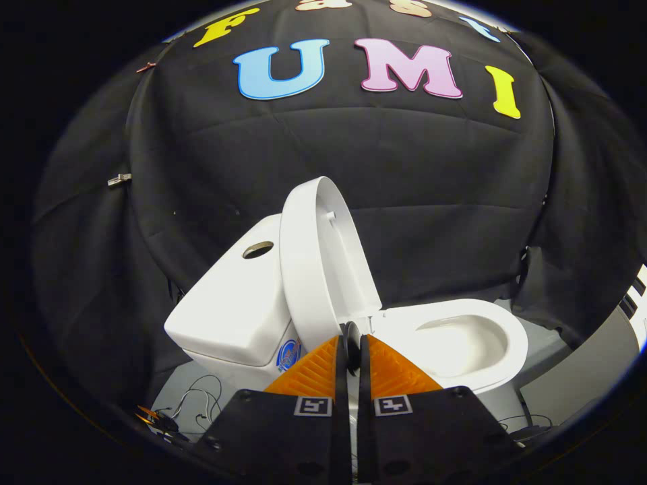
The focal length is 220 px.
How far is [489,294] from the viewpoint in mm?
935

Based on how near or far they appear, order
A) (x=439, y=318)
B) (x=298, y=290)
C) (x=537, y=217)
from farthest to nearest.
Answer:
1. (x=537, y=217)
2. (x=439, y=318)
3. (x=298, y=290)

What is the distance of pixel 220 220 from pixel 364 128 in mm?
631

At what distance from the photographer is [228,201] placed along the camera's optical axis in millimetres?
728

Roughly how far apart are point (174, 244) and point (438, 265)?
47.50 inches

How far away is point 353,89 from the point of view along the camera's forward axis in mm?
503

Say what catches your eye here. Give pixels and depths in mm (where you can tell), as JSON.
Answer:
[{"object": "small square black-and-white marker tag", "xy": [313, 405], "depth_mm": 62}, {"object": "raised toilet lid", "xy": [321, 256]}, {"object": "tank", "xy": [234, 296]}]

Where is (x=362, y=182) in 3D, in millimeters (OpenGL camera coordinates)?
(124, 226, -674)

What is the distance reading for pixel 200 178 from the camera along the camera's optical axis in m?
0.677

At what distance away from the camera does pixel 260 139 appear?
603mm

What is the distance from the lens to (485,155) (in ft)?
1.875

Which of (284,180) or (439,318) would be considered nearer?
(439,318)

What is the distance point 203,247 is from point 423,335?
35.85 inches

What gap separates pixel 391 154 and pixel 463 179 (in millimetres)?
292

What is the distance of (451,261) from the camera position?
826 millimetres

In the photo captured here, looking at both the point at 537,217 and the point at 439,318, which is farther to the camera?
the point at 537,217

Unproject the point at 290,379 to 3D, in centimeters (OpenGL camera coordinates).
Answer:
(-2.0, -8.0, -8.9)

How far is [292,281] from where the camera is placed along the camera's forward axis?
0.500 feet
